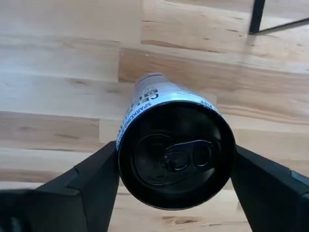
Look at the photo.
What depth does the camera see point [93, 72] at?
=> ~23.5 centimeters
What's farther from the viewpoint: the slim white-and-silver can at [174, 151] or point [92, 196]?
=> the slim white-and-silver can at [174, 151]
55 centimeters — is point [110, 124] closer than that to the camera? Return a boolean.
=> true
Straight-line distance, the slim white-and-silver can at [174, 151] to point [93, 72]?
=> ~17.3 centimeters
